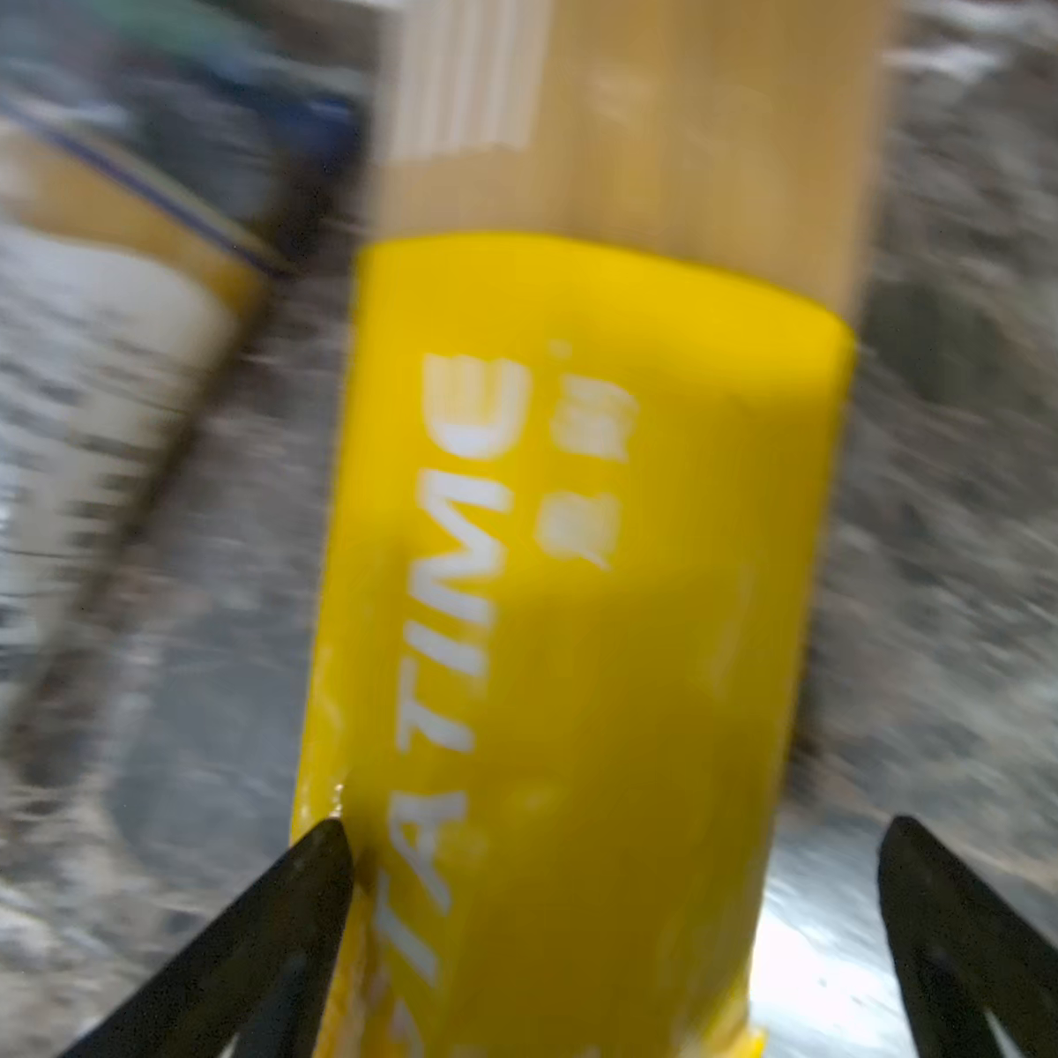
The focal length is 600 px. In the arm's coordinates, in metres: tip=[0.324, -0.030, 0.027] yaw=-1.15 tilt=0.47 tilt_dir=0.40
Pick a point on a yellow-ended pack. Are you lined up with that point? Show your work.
Yellow-ended pack: at (496, 747)
Going straight down, the gripper lands at: (607, 855)
Offset right in the picture ~ -0.015 m
Offset up in the picture ~ 0.023 m
Picture right, in the arm's axes = (cos(yaw), sin(yaw)) = (cos(-1.15), sin(-1.15)) = (0.408, -0.913)
Picture up, in the arm's axes = (-sin(yaw), cos(yaw)) = (0.913, 0.408)
Move = offset right * picture right + offset up * picture up = -0.015 * (0.408, -0.913) + 0.023 * (0.913, 0.408) = (0.015, 0.023) m
New position = tip + move = (0.324, -0.030) + (0.015, 0.023) = (0.339, -0.007) m
Length of the move = sqrt(0.015**2 + 0.023**2) = 0.027 m
Lined up (within 0.02 m)? 0.027 >= 0.02, so no
